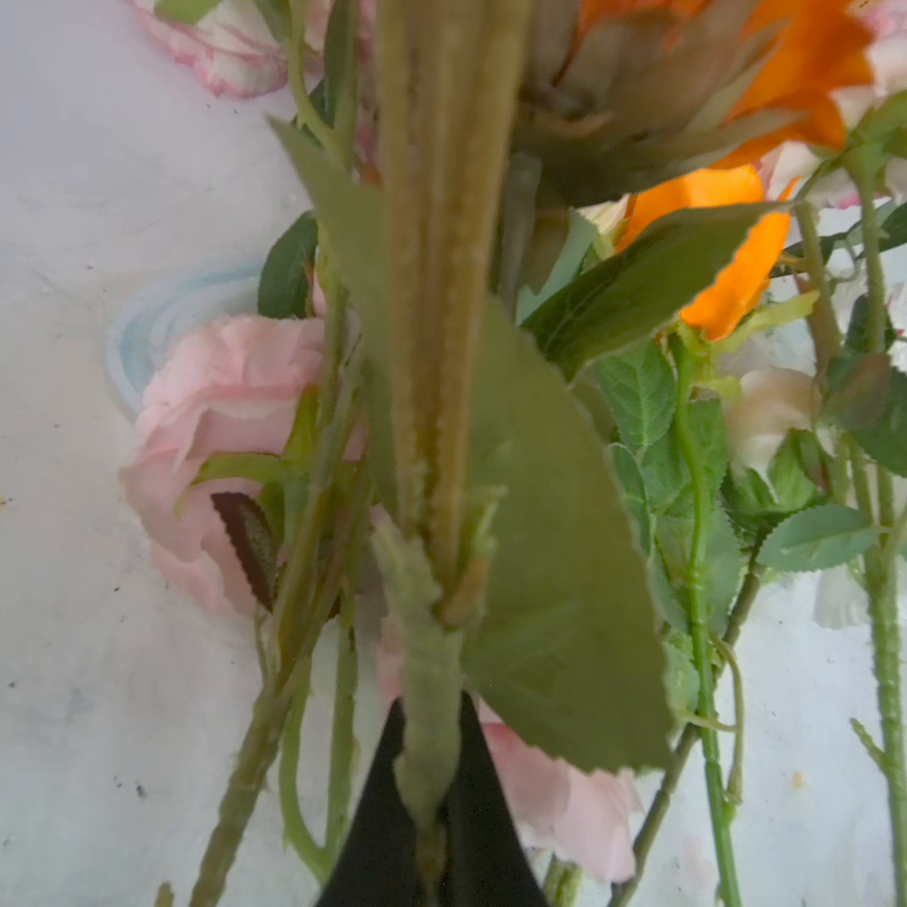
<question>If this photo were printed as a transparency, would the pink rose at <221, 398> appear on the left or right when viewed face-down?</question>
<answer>right</answer>
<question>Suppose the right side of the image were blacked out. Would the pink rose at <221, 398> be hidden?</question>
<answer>no</answer>
